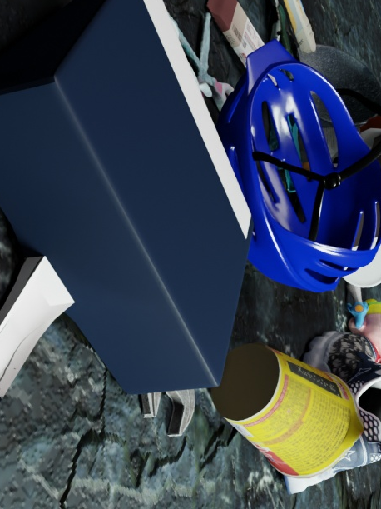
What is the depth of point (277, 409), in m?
0.612
